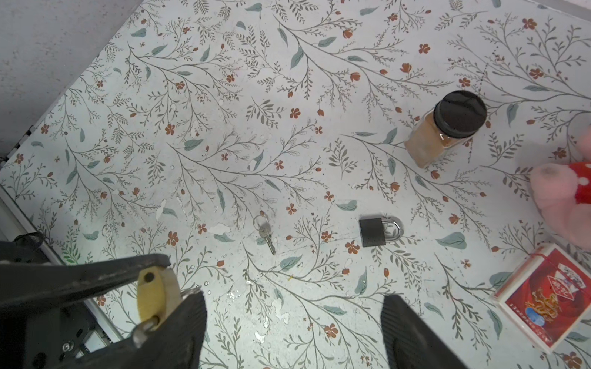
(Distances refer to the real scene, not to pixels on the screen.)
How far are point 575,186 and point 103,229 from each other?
1.969 feet

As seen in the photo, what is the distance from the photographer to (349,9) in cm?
39.4

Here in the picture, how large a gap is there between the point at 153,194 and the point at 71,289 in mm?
312

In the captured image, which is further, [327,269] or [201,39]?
[201,39]

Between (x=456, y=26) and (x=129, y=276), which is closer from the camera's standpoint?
(x=129, y=276)

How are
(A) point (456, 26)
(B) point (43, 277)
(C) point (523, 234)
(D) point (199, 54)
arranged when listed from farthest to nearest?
(D) point (199, 54) → (A) point (456, 26) → (C) point (523, 234) → (B) point (43, 277)

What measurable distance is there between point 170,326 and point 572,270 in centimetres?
38.7

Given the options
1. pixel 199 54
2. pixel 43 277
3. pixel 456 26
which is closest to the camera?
pixel 43 277

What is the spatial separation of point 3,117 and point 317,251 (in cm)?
63.0

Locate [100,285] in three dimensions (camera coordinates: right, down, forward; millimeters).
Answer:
(-81, 39, 105)

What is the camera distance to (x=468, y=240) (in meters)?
0.31

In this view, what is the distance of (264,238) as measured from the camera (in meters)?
0.35

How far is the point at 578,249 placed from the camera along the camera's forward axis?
29.0 centimetres

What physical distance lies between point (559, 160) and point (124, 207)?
602 mm

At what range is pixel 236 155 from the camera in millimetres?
375

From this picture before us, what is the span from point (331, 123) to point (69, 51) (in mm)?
550

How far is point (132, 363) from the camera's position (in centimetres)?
6.5

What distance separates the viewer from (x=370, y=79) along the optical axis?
365mm

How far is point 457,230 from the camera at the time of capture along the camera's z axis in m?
0.31

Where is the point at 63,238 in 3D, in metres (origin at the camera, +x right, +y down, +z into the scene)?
(-0.364, 0.078, 0.394)

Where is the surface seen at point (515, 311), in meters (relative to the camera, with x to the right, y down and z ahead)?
(0.233, 0.126, 0.273)

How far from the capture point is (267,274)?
0.34m
